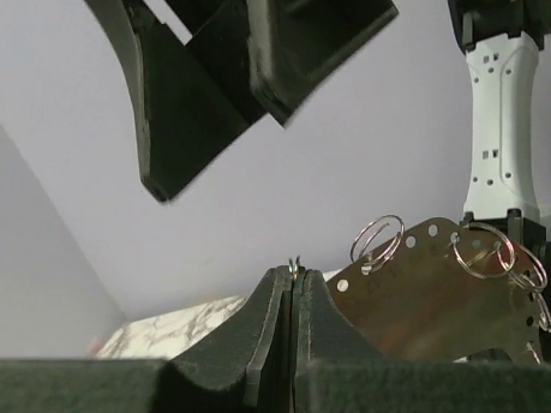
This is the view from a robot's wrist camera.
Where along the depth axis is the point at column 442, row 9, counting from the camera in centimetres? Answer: 66.4 cm
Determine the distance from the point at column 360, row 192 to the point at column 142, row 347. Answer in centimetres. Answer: 49.6 cm
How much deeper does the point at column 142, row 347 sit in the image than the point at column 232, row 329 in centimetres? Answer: 79.8 cm
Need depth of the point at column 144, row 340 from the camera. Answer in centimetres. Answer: 91.5 cm
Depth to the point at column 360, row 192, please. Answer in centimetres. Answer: 80.7 cm
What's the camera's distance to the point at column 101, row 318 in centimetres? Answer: 101.1 cm
